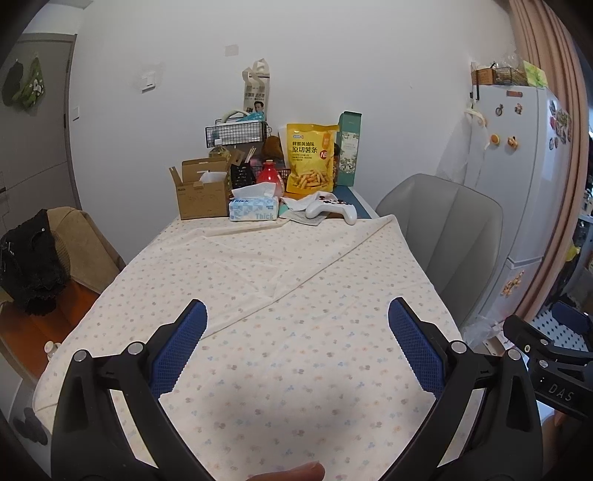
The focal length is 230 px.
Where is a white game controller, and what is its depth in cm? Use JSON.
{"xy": [320, 206], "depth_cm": 66.3}
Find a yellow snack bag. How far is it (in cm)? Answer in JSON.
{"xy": [310, 142], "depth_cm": 81.0}
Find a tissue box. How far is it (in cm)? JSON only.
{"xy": [258, 207], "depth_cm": 62.2}
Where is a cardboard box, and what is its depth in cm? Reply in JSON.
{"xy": [200, 199], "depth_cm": 63.8}
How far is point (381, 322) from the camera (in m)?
0.326
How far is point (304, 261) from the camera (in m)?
0.469
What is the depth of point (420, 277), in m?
0.427
